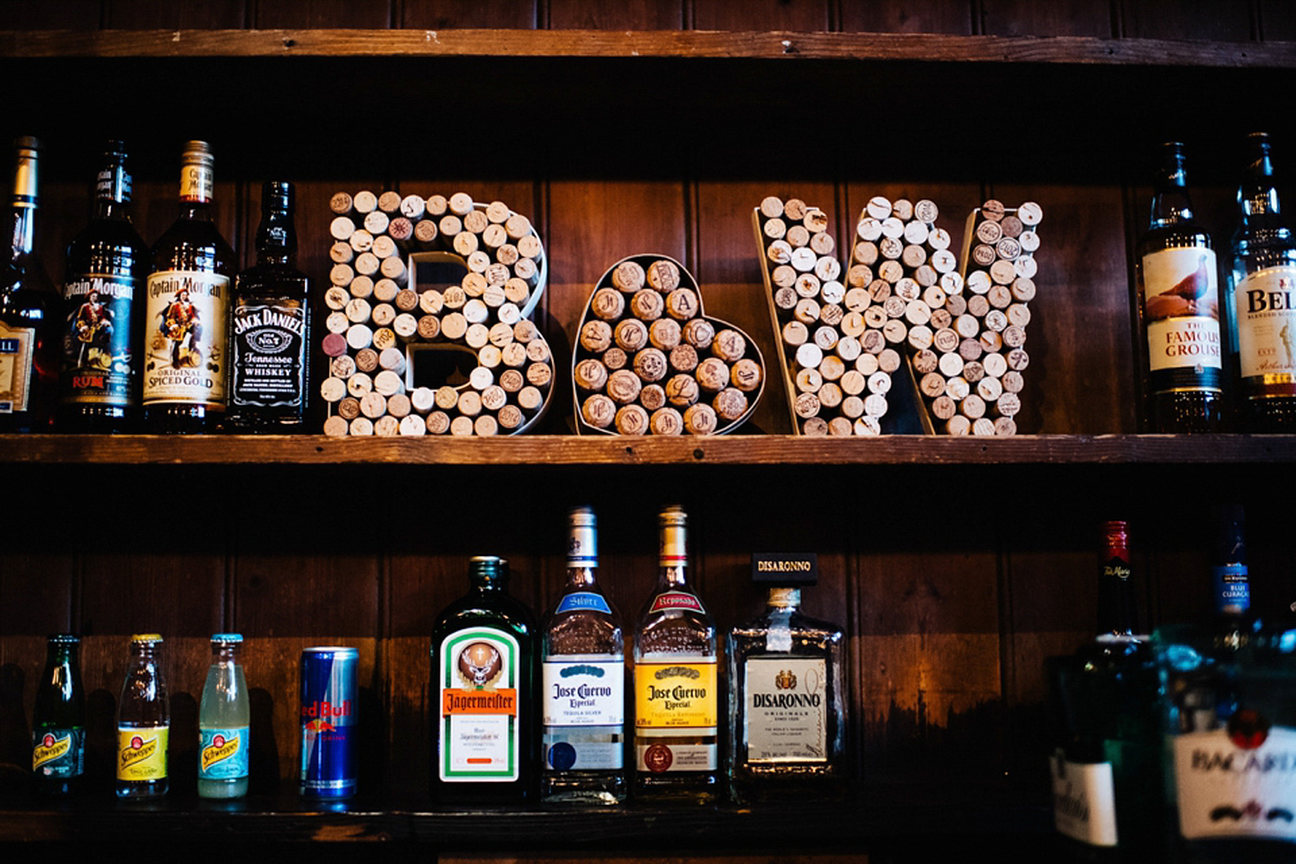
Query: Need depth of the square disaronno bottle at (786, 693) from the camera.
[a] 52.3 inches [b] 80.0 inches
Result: [a] 52.3 inches
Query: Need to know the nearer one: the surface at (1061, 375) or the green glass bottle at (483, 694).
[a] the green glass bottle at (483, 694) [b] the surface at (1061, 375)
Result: [a] the green glass bottle at (483, 694)
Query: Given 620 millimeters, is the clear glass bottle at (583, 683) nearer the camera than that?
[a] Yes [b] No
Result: [b] No
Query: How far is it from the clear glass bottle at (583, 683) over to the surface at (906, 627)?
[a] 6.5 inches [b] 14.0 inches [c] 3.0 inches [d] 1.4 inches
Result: [b] 14.0 inches
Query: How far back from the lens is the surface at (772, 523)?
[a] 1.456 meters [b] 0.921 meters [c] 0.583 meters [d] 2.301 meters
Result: [a] 1.456 meters
